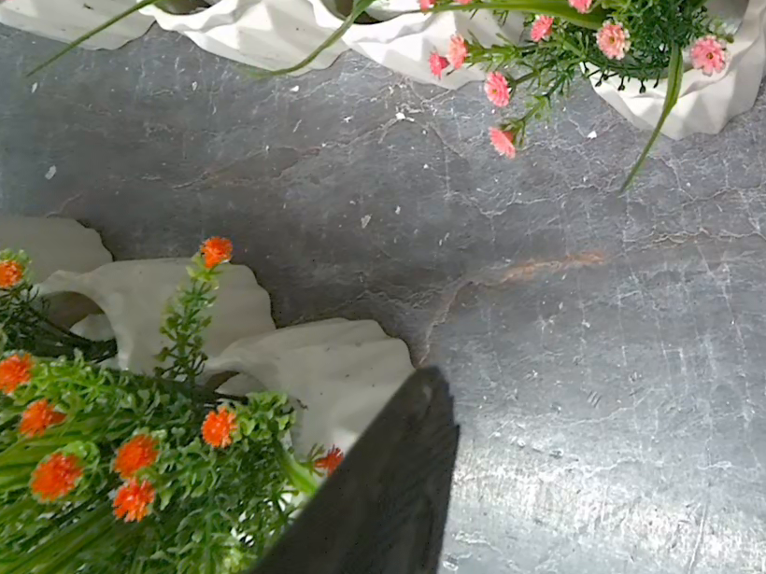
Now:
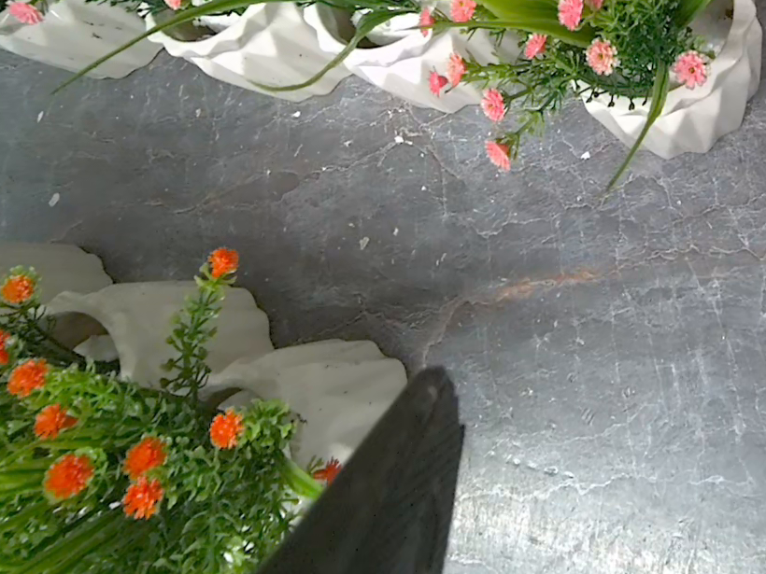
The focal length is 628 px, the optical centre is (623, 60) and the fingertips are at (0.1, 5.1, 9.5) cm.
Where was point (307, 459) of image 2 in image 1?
[307, 447]
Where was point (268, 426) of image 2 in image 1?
[264, 420]
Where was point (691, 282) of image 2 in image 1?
[700, 266]
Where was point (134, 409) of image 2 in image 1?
[126, 401]
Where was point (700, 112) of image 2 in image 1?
[712, 94]
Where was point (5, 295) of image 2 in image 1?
out of view
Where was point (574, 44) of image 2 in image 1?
[582, 26]
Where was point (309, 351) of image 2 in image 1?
[310, 332]
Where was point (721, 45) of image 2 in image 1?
[737, 25]
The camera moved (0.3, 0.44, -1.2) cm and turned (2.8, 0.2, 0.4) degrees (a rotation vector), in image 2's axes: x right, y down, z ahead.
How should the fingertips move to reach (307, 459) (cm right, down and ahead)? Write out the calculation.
Match in image 1: (307, 447)
Lens distortion: small
With the camera's turn undone = (307, 447) rotated by (-2.8, -0.2, -0.4) degrees = (297, 494)
Disparity in y = 494 - 459 = 35 px
Pixels from centre = 494 - 60 = 434 px
Depth = (focal length * move down - pixels from centre * move ahead) / disparity = (628 * 0.44 - 434 * (-1.2)) / 35 = (276.32 - (-520.8)) / 35 = 797.12 / 35 = 22.8 cm
Right of the camera: about -11.5 cm
Down from the camera: about 13.6 cm
Offset = (right, down, depth) - fingertips = (-11.5, 13.6, 22.8) - (0.1, 5.1, 9.5) = (-11.6, 8.5, 13.3) cm
Between the fingers? no
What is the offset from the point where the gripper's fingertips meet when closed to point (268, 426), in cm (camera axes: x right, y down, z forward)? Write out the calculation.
Match in image 1: (264, 420)
Lens distortion: small
With the camera's turn undone = (264, 420) rotated by (-2.8, -0.2, -0.4) degrees = (253, 465)
Disparity in y = 465 - 426 = 39 px
Pixels from centre = 465 - 60 = 405 px
Depth = (focal length * move down - pixels from centre * move ahead) / disparity = (628 * 0.44 - 405 * (-1.2)) / 39 = (276.32 - (-486)) / 39 = 762.32 / 39 = 19.5 cm
Right of the camera: about -11.0 cm
Down from the camera: about 10.6 cm
Offset = (right, down, depth) - fingertips = (-11.0, 10.6, 19.5) - (0.1, 5.1, 9.5) = (-11.1, 5.5, 10.0) cm
Between the fingers? no
